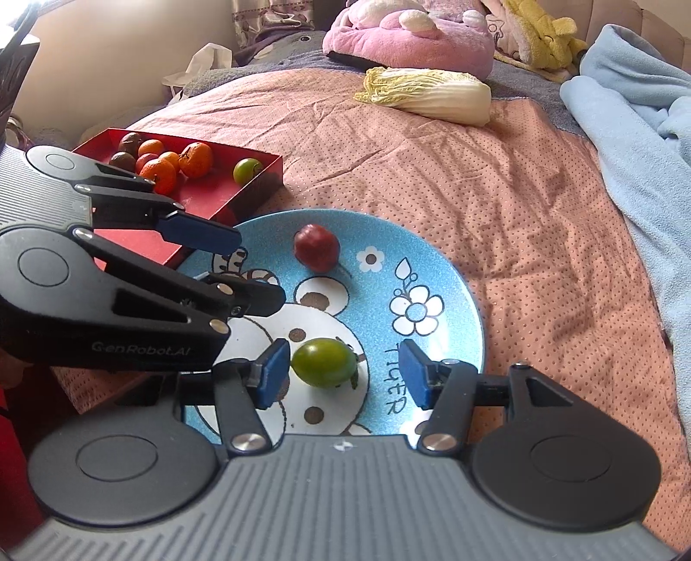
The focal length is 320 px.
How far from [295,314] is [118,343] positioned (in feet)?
0.479

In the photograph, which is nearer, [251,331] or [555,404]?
[555,404]

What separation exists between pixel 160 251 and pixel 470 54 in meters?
0.575

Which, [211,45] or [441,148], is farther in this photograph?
[211,45]

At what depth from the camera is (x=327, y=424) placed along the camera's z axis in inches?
6.42

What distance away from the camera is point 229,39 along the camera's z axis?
4.068ft

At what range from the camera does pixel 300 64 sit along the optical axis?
23.86 inches

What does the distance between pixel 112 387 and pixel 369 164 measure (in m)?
0.314

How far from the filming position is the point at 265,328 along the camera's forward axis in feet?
0.676

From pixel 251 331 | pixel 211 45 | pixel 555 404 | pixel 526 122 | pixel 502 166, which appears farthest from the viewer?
pixel 211 45

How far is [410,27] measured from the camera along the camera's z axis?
0.434 metres

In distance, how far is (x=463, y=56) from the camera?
17.78 inches

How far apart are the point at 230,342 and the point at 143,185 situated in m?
0.112

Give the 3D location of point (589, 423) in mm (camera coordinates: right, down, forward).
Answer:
(56, 35, 51)

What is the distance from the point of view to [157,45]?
968 millimetres

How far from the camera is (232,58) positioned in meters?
1.075

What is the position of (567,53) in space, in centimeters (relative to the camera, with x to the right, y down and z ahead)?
(76.6, -74.9, 71.1)

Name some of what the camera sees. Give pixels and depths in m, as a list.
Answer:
- smooth green round fruit (324, 362): 0.155 m
